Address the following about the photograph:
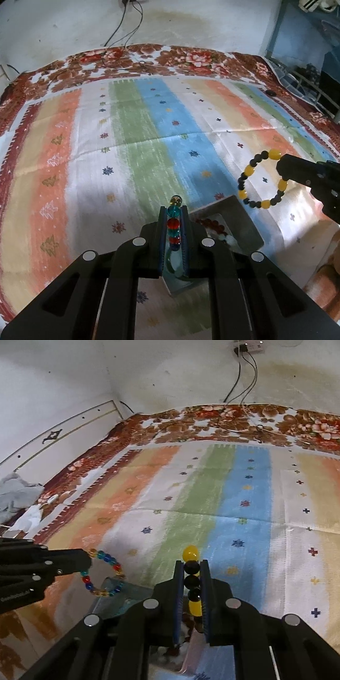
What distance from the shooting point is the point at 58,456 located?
3.100ft

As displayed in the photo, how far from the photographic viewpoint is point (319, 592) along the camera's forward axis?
20.8 cm

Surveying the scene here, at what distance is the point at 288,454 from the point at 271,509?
1.124ft

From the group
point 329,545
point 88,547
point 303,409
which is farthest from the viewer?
point 303,409

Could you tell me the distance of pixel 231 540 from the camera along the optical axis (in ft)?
1.117

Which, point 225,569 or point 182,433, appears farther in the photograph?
point 182,433

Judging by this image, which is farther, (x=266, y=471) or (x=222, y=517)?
(x=266, y=471)

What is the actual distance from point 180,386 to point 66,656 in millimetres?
1330

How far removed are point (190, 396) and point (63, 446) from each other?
0.843 meters

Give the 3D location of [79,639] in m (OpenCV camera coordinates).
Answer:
(-0.037, 0.049, 0.055)

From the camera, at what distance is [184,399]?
1108mm

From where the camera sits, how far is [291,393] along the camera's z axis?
29.98 inches

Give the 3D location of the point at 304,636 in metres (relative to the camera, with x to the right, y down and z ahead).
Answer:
(0.049, 0.048, 0.047)

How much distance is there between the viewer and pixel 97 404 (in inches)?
45.22

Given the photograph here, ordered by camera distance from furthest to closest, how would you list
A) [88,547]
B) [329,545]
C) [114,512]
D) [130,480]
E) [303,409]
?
1. [303,409]
2. [130,480]
3. [114,512]
4. [88,547]
5. [329,545]

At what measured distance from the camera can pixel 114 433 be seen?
1155 millimetres

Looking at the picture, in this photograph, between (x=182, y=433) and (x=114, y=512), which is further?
(x=182, y=433)

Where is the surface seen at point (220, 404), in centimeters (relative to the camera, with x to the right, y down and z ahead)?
(28.9, -66.0, 102.3)

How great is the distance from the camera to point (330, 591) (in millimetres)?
200

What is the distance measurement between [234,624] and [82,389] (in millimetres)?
1463

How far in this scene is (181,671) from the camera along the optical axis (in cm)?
13.5

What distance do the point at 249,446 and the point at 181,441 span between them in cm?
30.4

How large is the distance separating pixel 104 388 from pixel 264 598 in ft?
5.107
